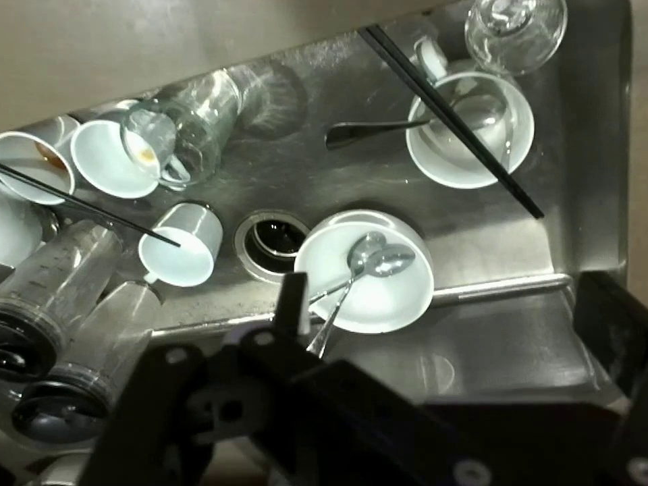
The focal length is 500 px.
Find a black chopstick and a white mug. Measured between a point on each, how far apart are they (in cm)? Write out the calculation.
Black chopstick: at (93, 208), depth ≈ 53.3 cm
White mug: at (198, 226), depth ≈ 56.6 cm
Offset across the image ≈ 10.4 cm
Depth offset = 56.6 - 53.3 = 3.3 cm
Distance = √(offset across the image² + depth offset²) = √(10.4² + 3.3²) = 10.9 cm
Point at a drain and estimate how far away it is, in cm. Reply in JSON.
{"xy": [282, 237], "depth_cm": 64.2}
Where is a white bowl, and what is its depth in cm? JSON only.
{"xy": [400, 308], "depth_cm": 59.1}
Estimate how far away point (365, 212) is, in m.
0.55
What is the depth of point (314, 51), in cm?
48.2
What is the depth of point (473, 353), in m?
0.57
